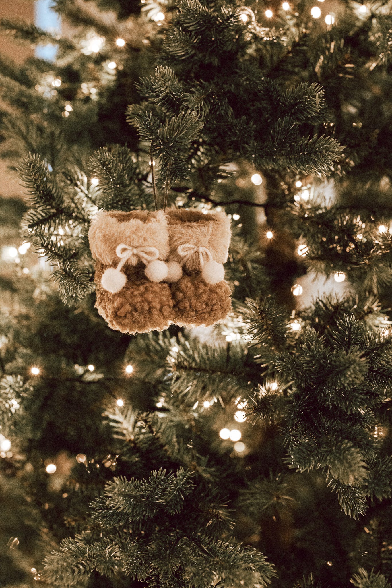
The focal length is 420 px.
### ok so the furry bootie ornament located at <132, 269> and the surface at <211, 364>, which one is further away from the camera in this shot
surface at <211, 364>

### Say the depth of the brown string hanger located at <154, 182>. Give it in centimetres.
34.0

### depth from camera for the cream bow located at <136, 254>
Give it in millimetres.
315

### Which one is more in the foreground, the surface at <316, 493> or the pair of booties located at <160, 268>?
pair of booties located at <160, 268>

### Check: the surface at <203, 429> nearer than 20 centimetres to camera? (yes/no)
no

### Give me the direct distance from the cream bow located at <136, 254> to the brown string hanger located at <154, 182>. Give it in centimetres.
6.6

